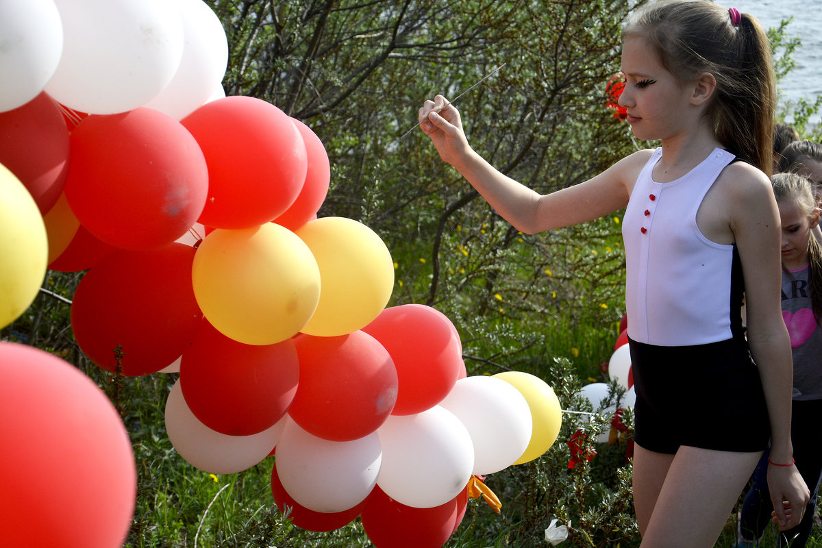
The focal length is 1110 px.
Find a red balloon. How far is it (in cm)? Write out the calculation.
Location: (135, 177)
Edges: (77, 127), (190, 225)
Span in pixels = sqrt((190 - 77)^2 + (225 - 127)^2) = 150 px
Physical span ≈ 23.4 cm
Depth = focal length * physical span / span in pixels = 1110 * 23.4 / 150 = 173.2 cm
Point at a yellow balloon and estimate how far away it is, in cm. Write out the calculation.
Location: (255, 283)
Edges: (194, 262), (316, 303)
Span in pixels = sqrt((316 - 194)^2 + (303 - 262)^2) = 129 px
Physical span ≈ 21.2 cm
Depth = focal length * physical span / span in pixels = 1110 * 21.2 / 129 = 182.4 cm
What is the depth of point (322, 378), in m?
1.99
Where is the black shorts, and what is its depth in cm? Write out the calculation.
Location: (698, 396)
Edges: (633, 382), (767, 413)
Span in pixels = sqrt((767 - 633)^2 + (413 - 382)^2) = 138 px
Physical span ≈ 26.9 cm
Depth = focal length * physical span / span in pixels = 1110 * 26.9 / 138 = 216.4 cm
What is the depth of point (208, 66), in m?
1.93
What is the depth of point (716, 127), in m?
2.24
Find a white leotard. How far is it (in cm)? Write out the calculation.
Location: (678, 262)
Edges: (660, 148), (685, 344)
Span in pixels = sqrt((685 - 660)^2 + (344 - 148)^2) = 198 px
Physical span ≈ 38.8 cm
Depth = focal length * physical span / span in pixels = 1110 * 38.8 / 198 = 217.5 cm
